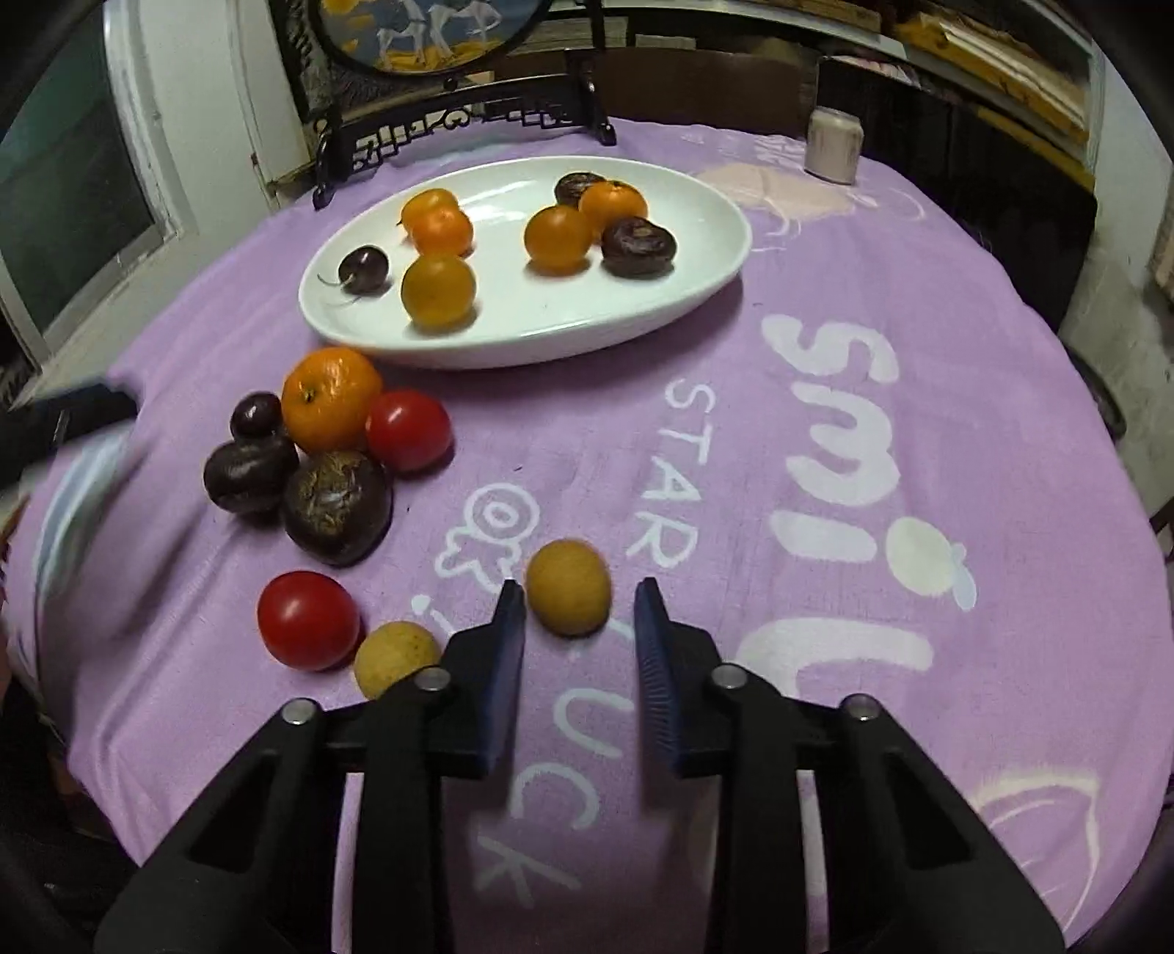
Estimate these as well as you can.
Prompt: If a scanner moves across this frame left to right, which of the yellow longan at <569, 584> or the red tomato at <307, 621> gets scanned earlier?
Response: The red tomato.

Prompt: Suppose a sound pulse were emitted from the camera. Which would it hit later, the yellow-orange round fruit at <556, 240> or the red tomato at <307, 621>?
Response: The yellow-orange round fruit.

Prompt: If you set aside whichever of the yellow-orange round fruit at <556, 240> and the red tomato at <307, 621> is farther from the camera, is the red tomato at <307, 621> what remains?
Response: Yes.

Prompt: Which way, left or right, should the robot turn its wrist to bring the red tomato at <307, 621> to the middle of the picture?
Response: Left.

